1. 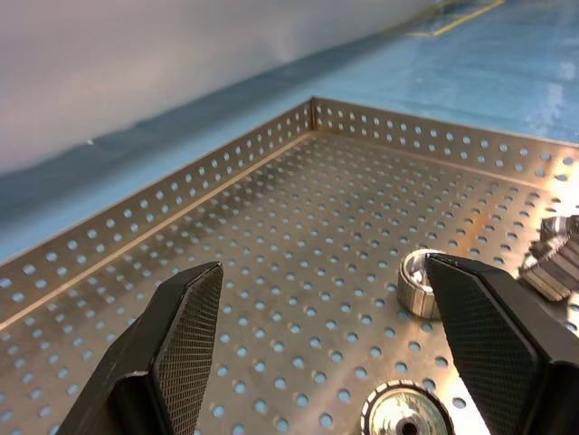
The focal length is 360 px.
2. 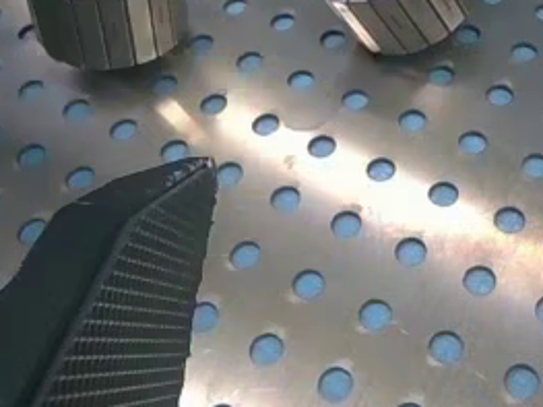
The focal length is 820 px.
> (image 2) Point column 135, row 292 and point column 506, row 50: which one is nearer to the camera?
Point column 135, row 292.
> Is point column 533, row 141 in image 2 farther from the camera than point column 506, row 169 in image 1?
No.
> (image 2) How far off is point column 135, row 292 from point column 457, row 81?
5.8 in.
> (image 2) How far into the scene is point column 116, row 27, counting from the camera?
8.4 in.
